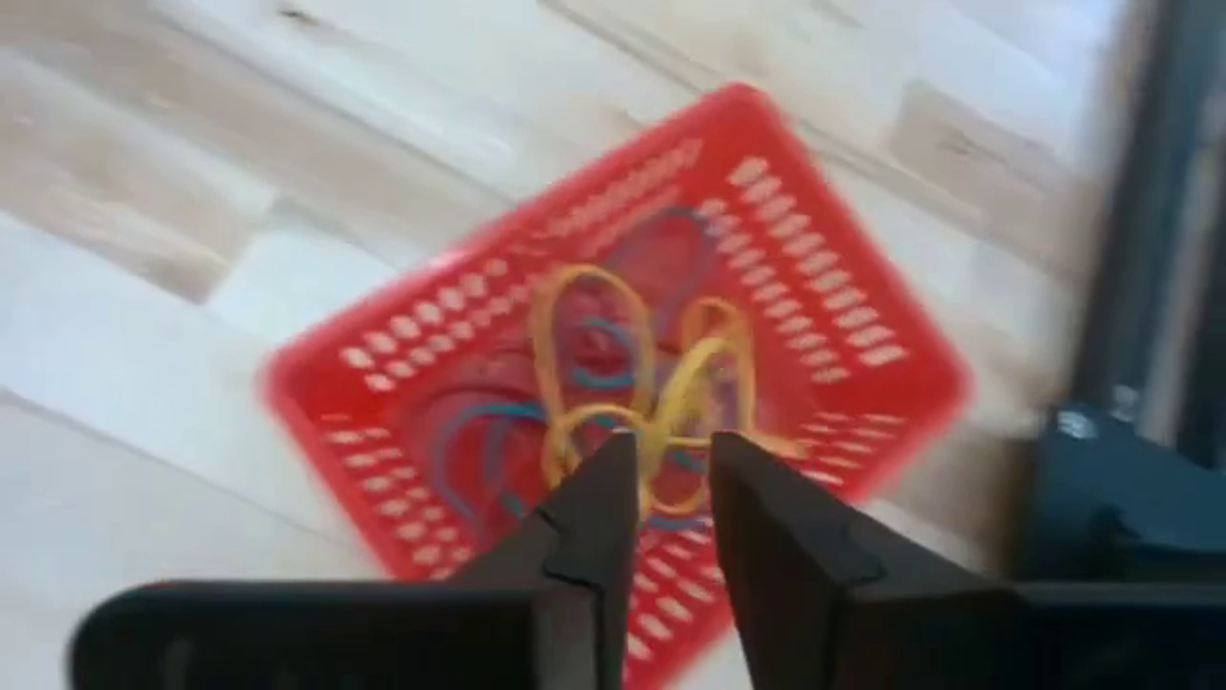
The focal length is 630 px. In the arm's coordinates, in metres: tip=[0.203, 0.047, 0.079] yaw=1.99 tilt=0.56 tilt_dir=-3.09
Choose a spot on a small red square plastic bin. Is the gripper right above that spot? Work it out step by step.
Small red square plastic bin: at (703, 211)
Spot straight below the gripper: (579, 451)
Error right in the image: about 0.042 m
Error up in the image: about 0.084 m
Image right, in the arm's axes = (cos(yaw), sin(yaw)) = (cos(1.99), sin(1.99)) = (-0.407, 0.913)
Image up, in the arm's axes = (-sin(yaw), cos(yaw)) = (-0.913, -0.407)
Move = error right * image right + error up * image up = 0.042 * (-0.407, 0.913) + 0.084 * (-0.913, -0.407) = (-0.094, 0.004) m
Target = tip + move = (0.203, 0.047) + (-0.094, 0.004) = (0.109, 0.051) m
Distance to move = sqrt((-0.094)^2 + 0.004^2) = 0.094 m
Lined up (within 0.02 m)? 0.094 >= 0.02, so no
